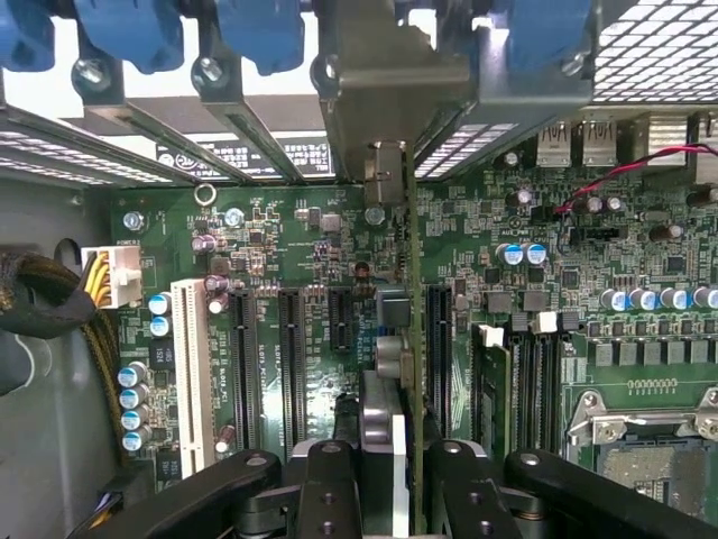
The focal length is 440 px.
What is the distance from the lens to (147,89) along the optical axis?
76mm

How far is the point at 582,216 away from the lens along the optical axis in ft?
0.606

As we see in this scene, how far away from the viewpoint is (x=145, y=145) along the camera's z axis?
113 millimetres

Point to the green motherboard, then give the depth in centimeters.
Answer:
(303,243), 18.5 centimeters

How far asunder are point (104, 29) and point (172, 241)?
0.129 m

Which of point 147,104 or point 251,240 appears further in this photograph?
point 251,240

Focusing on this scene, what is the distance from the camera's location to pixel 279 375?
0.188 metres

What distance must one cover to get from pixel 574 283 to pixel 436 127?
0.124m

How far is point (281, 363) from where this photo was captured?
0.614ft

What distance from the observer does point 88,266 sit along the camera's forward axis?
0.157 m

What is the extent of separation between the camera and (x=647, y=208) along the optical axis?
0.612 ft

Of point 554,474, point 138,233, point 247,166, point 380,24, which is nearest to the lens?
point 380,24

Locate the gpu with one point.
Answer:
(411, 336)

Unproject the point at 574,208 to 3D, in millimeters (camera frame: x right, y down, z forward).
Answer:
(90, -28, 182)

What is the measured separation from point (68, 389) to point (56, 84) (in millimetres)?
131

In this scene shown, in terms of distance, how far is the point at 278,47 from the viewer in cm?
6.7

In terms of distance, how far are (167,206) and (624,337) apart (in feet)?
0.664

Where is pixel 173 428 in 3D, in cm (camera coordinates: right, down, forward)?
(-8.0, 6.6, 18.9)

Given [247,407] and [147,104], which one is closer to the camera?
[147,104]
